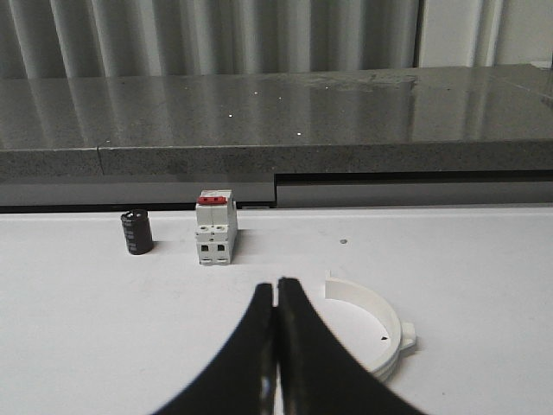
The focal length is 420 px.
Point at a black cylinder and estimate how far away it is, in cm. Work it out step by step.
Location: (135, 220)
Edge pixels: (133, 209), (141, 253)
Size in the image = √((141 − 133)² + (253 − 209)²) = 45 px
Physical size ≈ 5.3 cm
Depth = focal length × physical size / size in the image = 420 × 5.3 / 45 = 49.5 cm
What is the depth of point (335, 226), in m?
0.546
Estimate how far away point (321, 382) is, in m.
0.068
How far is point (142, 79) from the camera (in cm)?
105.9
